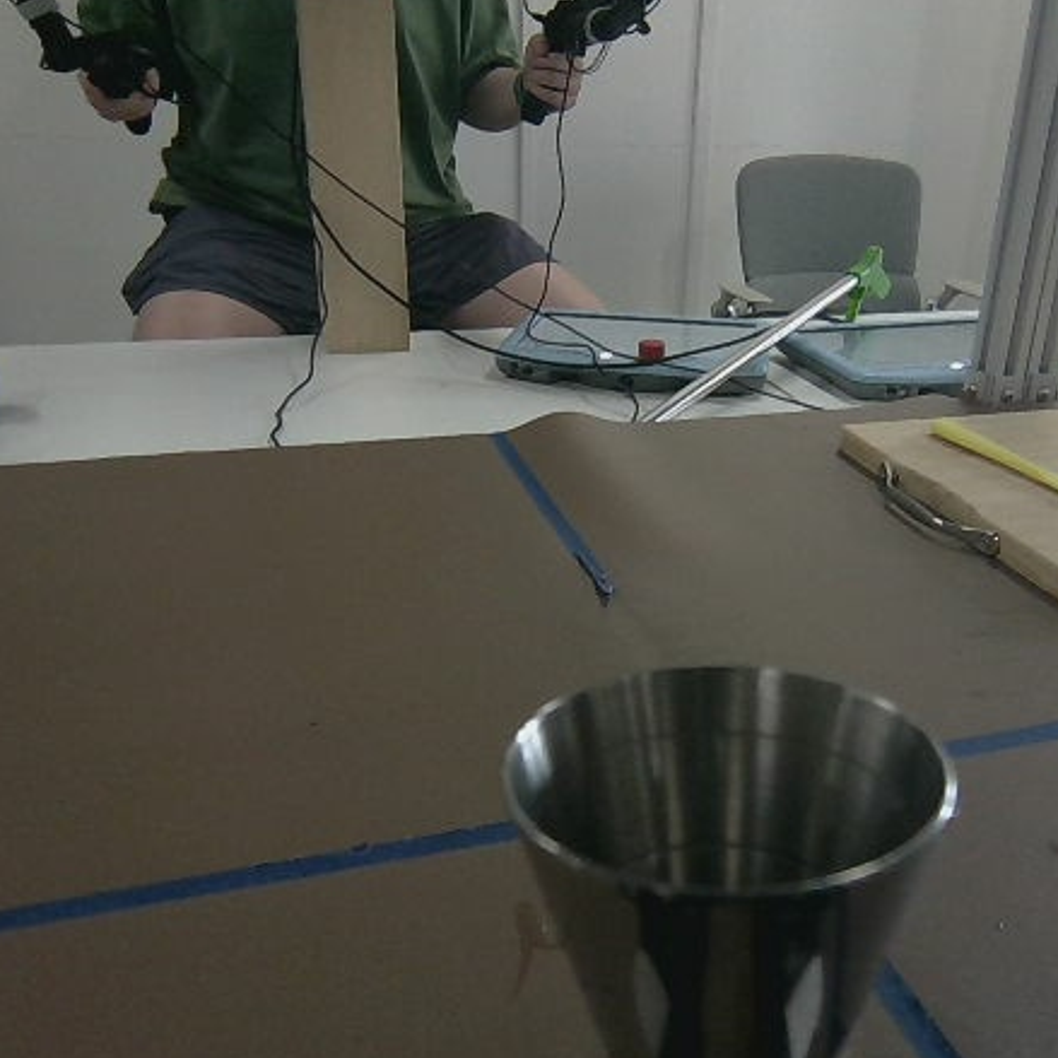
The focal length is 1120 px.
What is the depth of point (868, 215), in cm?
246.3
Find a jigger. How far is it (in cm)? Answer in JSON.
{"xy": [726, 825], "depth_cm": 18.4}
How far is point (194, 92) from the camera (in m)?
1.52
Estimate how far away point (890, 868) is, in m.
0.14
